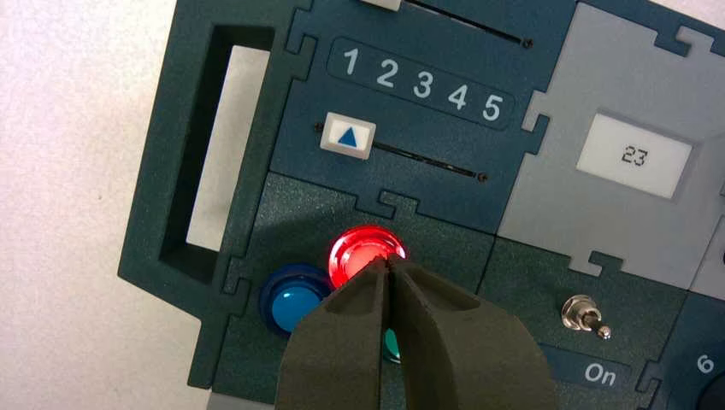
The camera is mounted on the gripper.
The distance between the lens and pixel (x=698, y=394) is 7 in.
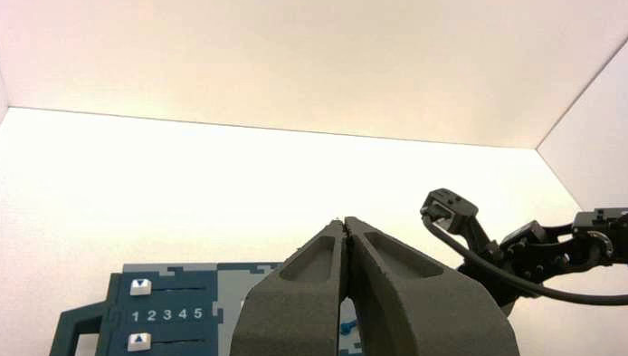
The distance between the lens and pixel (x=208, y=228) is 23 in.
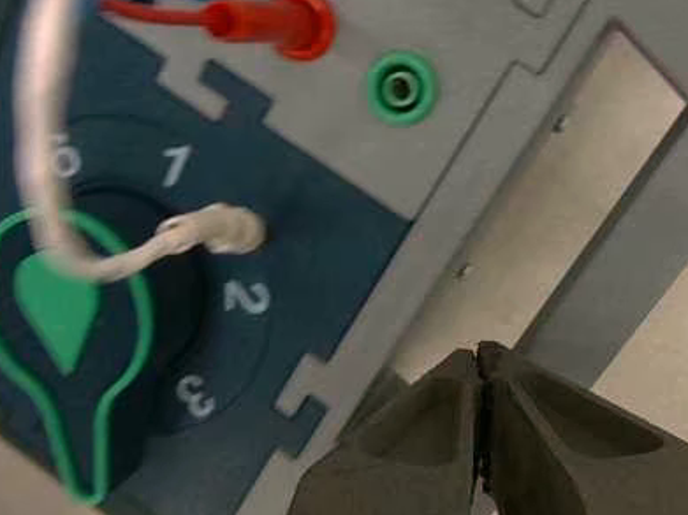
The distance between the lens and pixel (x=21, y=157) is 7 in.
